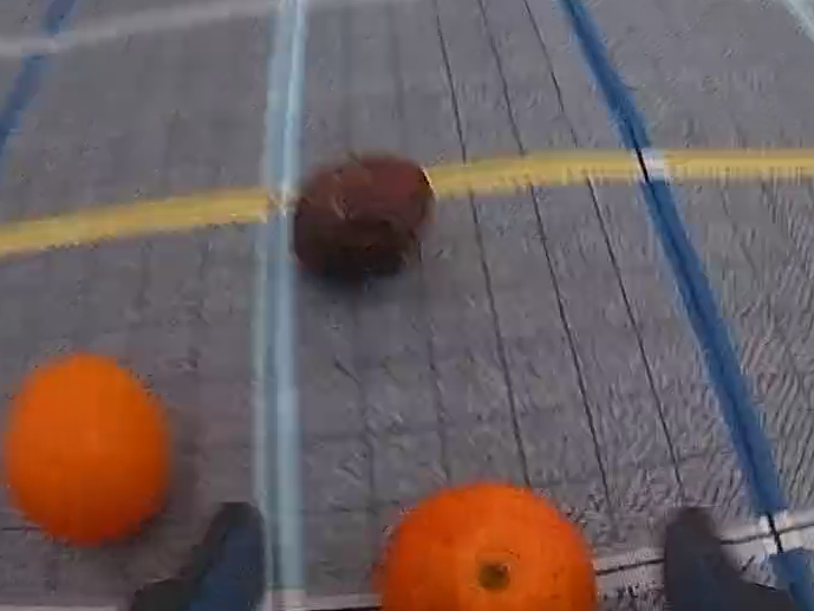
If this photo were flipped left-to-right, would the smooth red-orange fruit at pixel column 486, row 577 be to the left or right of the dark brown fruit at pixel column 360, row 214? Answer: Left.
To stack the smooth red-orange fruit at pixel column 486, row 577 on top of the dark brown fruit at pixel column 360, row 214, which way across the picture must the smooth red-orange fruit at pixel column 486, row 577 be moved, right or left? Answer: Left.
Sorting the dark brown fruit at pixel column 360, row 214 and the smooth red-orange fruit at pixel column 486, row 577 by pixel row counted from the top, largest first, which ends up first in the list: the dark brown fruit at pixel column 360, row 214 or the smooth red-orange fruit at pixel column 486, row 577? Answer: The smooth red-orange fruit.
